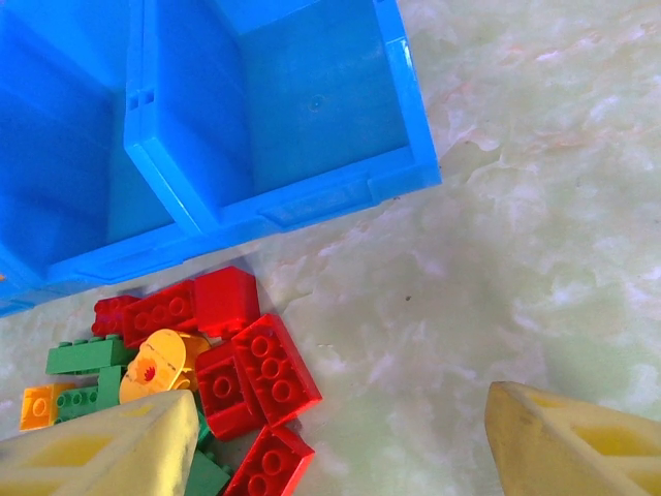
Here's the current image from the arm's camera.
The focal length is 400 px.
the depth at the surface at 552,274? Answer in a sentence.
The surface at 552,274 has a depth from the camera of 24 centimeters.
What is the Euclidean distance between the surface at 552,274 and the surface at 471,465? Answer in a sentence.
The straight-line distance between the surface at 552,274 and the surface at 471,465 is 12 centimeters.
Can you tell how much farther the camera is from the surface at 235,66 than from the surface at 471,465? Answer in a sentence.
Taking the surface at 471,465 as the reference, the surface at 235,66 is farther away by 13 centimeters.
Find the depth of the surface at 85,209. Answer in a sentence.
The distance between the lens and the surface at 85,209 is 35 centimeters.
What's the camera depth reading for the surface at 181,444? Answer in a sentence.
The distance from the camera to the surface at 181,444 comes out to 9 centimeters.
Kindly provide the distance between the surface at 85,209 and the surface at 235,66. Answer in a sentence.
A straight line from the surface at 85,209 to the surface at 235,66 would be 18 centimeters long.
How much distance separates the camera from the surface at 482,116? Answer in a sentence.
The distance from the camera to the surface at 482,116 comes out to 28 centimeters.
